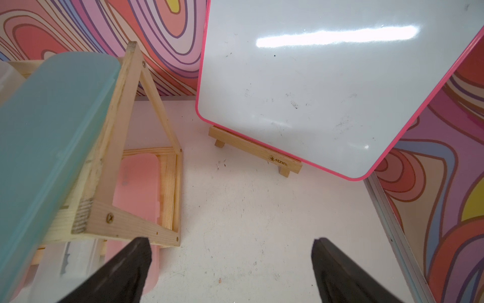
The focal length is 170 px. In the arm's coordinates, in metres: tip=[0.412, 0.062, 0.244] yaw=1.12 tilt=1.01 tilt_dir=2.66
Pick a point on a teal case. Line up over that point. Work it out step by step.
Teal case: pixel (47, 136)
Going straight down, the gripper lands at: (227, 257)
Gap right in the image ≈ -0.136 m
Gap up in the image ≈ 0.063 m
Image right, in the arm's axes = (cos(yaw), sin(yaw)) = (cos(1.12), sin(1.12)) = (0.436, 0.900)
Image up, in the arm's axes = (-sin(yaw), cos(yaw)) = (-0.900, 0.436)
Move = gap right · image right + gap up · image up = -0.136 · (0.436, 0.900) + 0.063 · (-0.900, 0.436) = (-0.116, -0.095) m
New position = tip + move = (0.412, 0.062) + (-0.116, -0.095) = (0.296, -0.033) m
Length of the move = √((-0.116)² + (-0.095)²) = 0.150 m
Lined up already (within 0.02 m)? 0.150 ≥ 0.02, so no
